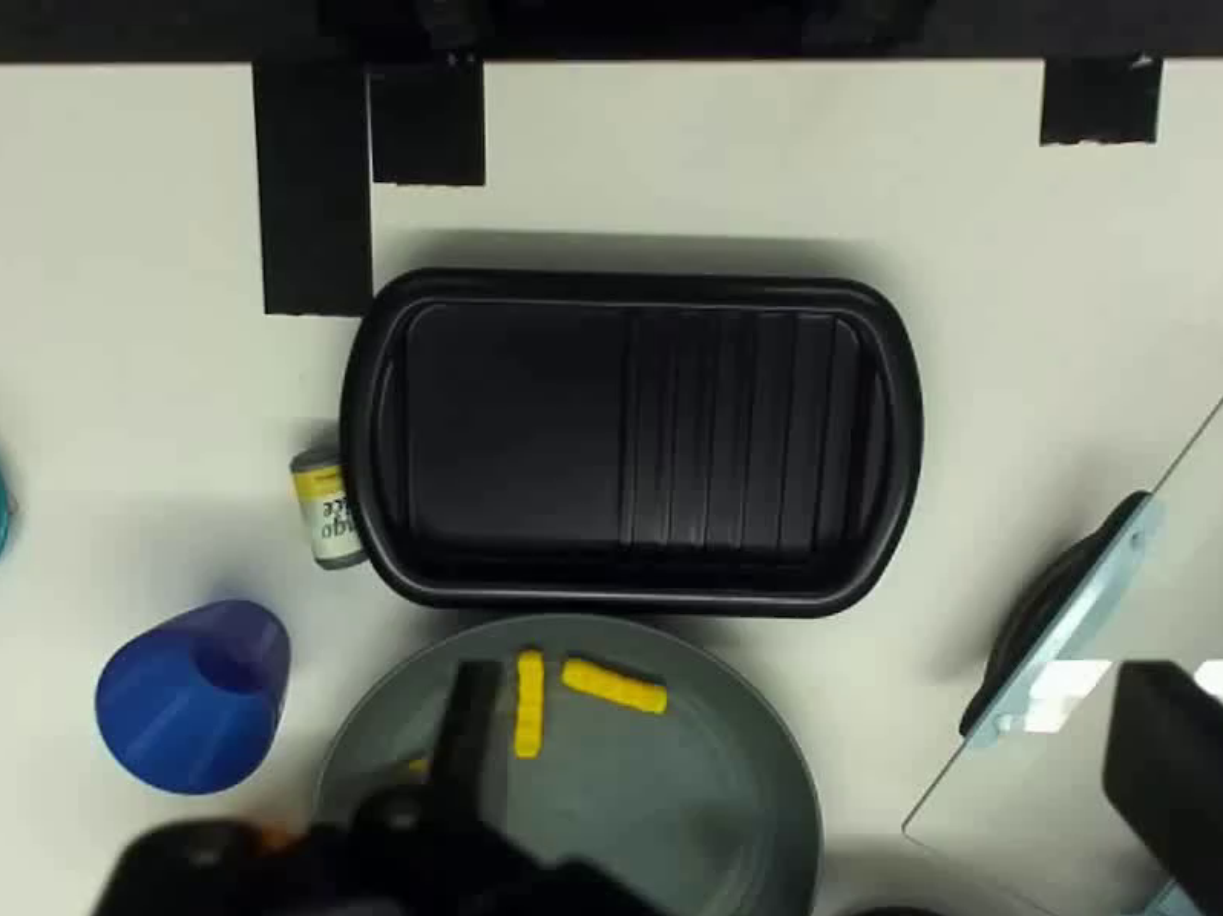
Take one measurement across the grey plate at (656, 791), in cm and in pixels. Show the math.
Physical size ≈ 23.2 cm
Opposite edges: (372, 687), (820, 832)
Apparent size = √((820 − 372)² + (832 − 687)²) = 471 px
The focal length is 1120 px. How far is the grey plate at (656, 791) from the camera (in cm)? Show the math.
Distance from the camera = focal length × physical size ÷ apparent size = 1120 × 23.2 ÷ 471 = 55.2 cm
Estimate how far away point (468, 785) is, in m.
0.125
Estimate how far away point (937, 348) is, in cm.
51.7
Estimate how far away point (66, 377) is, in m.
0.532
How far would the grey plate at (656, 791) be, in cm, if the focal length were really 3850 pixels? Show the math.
Distance from the camera = focal length × physical size ÷ apparent size = 3850 × 23.2 ÷ 471 = 189.6 cm
